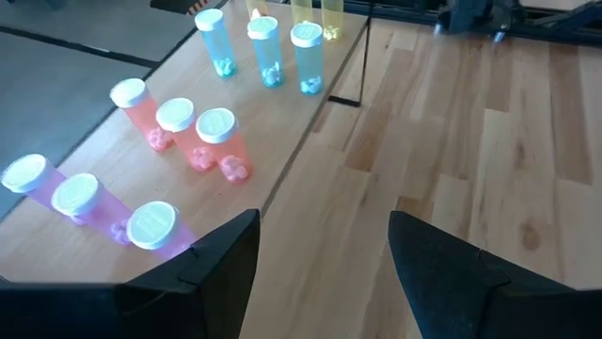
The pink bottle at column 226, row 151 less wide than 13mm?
no
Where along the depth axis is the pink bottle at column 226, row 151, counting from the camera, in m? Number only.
0.214
